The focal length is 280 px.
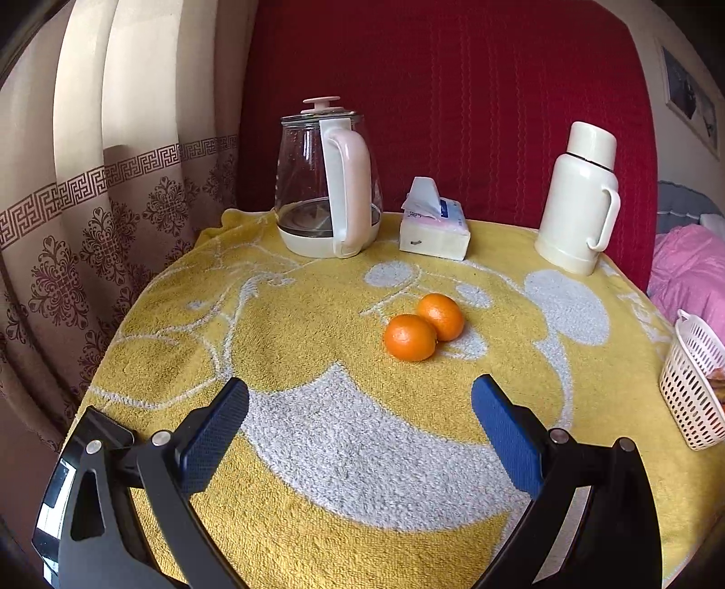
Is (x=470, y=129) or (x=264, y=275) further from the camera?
(x=470, y=129)

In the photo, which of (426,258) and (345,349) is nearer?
(345,349)

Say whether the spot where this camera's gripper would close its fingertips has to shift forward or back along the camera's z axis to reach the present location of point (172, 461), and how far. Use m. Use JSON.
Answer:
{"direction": "back", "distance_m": 0.074}

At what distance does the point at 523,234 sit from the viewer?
0.453 metres

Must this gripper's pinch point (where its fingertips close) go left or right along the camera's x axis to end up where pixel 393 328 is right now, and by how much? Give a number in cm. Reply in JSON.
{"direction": "right", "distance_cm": 2.7}

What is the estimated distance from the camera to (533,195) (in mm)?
768

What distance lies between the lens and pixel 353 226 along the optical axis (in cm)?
29.0

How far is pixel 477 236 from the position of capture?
42.8 cm

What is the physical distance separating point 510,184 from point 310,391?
0.905 m

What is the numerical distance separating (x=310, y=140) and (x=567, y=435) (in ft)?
1.154

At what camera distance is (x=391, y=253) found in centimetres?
37.4

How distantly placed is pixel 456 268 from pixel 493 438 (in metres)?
0.288

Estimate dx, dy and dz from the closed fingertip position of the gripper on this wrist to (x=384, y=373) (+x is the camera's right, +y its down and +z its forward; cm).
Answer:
(2.0, 2.4, 8.3)

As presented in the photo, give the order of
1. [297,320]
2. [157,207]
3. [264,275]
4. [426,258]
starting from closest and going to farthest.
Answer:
[297,320]
[264,275]
[426,258]
[157,207]

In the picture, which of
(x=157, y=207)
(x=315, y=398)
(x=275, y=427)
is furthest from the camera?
(x=157, y=207)

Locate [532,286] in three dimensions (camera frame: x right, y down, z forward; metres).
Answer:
(0.226, -0.017, 0.315)

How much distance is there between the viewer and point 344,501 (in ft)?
0.431

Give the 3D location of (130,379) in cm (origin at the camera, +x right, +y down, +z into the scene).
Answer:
(-20.3, 7.2, 17.7)

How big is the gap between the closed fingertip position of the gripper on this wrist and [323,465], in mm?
75

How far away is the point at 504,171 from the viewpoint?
29.88 inches

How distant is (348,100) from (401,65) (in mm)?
221

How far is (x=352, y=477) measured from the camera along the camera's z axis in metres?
0.145

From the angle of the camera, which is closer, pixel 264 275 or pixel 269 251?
pixel 264 275

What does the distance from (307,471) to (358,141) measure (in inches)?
11.07

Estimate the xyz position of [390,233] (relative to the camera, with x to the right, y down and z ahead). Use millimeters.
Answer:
(48, -100, 417)

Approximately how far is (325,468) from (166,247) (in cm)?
64.1

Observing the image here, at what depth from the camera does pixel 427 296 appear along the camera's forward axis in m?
0.242
